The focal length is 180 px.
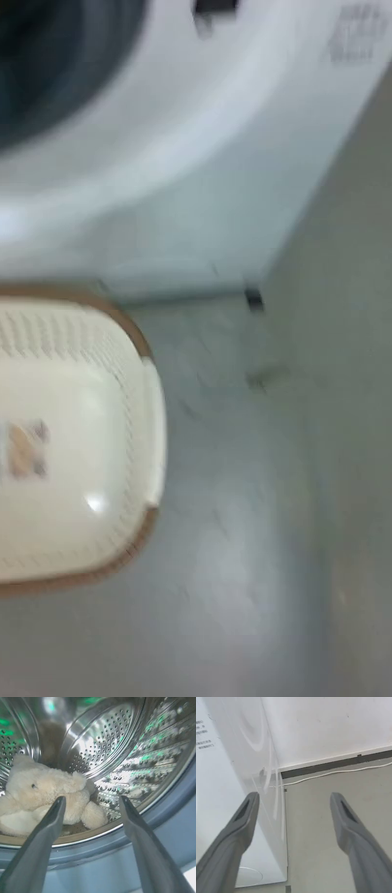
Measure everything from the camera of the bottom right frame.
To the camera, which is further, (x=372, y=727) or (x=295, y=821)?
(x=372, y=727)

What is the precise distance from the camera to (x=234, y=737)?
281mm

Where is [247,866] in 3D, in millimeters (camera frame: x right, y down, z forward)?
(-115, 176, 444)

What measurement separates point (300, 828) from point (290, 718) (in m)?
0.457

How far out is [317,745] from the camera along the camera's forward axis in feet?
2.704

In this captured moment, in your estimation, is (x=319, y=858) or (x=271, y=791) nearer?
(x=271, y=791)

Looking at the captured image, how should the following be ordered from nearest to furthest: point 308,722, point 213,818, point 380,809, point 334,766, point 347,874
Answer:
point 213,818, point 347,874, point 380,809, point 308,722, point 334,766

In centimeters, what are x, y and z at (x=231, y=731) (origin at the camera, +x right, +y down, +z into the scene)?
(-9.8, -10.0, 27.2)

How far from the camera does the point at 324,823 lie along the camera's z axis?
678 mm

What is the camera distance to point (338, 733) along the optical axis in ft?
2.594

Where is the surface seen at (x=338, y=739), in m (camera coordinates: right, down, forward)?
(0.203, -0.253, 0.811)

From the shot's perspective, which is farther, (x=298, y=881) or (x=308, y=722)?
(x=308, y=722)

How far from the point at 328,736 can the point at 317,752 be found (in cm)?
8.9

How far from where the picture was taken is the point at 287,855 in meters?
0.610

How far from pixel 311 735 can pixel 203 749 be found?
62.1 cm

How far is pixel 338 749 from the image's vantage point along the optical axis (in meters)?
0.840

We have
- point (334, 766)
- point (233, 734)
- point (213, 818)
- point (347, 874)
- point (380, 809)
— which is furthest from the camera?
point (334, 766)

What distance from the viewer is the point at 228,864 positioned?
67 millimetres

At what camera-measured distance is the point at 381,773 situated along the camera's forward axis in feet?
2.683

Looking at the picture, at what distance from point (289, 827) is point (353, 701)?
0.568 m

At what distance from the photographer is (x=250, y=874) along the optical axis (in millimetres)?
471

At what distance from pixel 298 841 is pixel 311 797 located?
0.731ft

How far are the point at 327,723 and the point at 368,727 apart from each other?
183 millimetres
